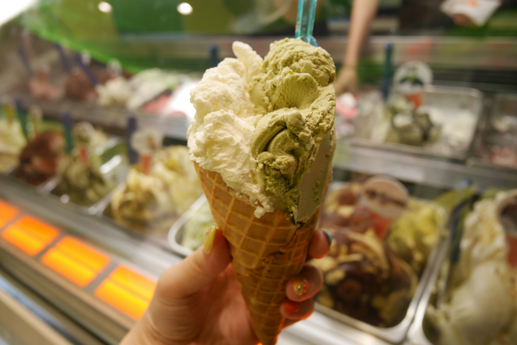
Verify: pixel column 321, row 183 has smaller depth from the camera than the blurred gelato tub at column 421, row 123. yes
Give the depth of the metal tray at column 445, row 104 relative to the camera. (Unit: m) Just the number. 0.728
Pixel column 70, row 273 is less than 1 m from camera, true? yes
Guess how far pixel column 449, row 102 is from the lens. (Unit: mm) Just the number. 724
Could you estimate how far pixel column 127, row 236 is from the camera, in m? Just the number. 0.601
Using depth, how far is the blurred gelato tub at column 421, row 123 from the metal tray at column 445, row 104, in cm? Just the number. 12.5
